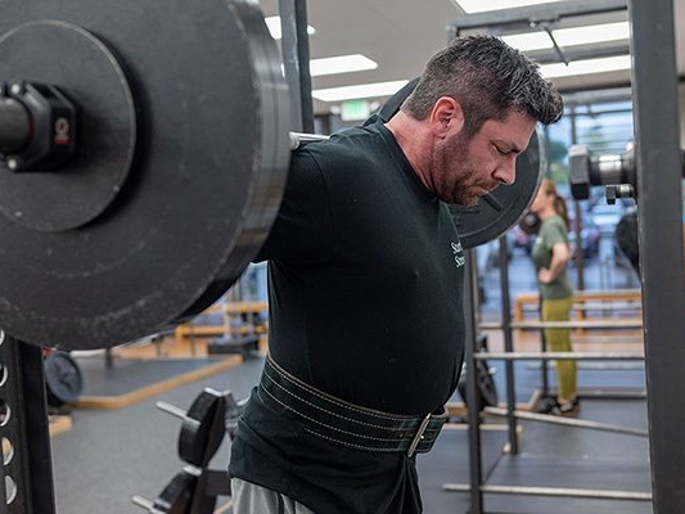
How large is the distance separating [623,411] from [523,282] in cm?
644

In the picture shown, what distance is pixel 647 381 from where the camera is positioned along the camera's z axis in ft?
2.73

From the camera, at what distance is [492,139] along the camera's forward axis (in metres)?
1.20

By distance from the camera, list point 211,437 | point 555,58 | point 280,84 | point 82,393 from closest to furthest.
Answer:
point 280,84 < point 211,437 < point 555,58 < point 82,393

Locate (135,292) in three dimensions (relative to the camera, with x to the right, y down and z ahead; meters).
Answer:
(-0.17, 0.03, 0.72)

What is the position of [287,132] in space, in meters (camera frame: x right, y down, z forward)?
(-0.05, -0.10, 0.73)

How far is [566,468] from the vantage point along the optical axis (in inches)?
163

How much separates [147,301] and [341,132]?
0.56 m

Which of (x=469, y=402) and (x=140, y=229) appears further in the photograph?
(x=469, y=402)

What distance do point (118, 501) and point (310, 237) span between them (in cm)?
339

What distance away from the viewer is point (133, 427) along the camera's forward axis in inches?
222

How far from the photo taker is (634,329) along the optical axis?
8.46 metres

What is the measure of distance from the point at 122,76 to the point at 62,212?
0.43ft

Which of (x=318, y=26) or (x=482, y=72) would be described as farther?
(x=318, y=26)

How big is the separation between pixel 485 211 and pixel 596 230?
34.4ft

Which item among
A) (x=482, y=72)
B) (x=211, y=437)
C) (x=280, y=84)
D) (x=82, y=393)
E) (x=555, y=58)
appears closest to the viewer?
(x=280, y=84)

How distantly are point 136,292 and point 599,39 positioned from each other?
6.02 metres

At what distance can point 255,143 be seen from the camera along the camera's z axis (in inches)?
26.9

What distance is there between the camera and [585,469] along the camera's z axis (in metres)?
4.11

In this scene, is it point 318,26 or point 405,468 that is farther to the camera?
point 318,26

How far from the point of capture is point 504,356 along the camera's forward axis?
3.30 meters

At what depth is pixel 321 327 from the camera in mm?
1119

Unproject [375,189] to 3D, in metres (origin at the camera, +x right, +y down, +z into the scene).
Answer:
(0.04, -0.09, 1.10)
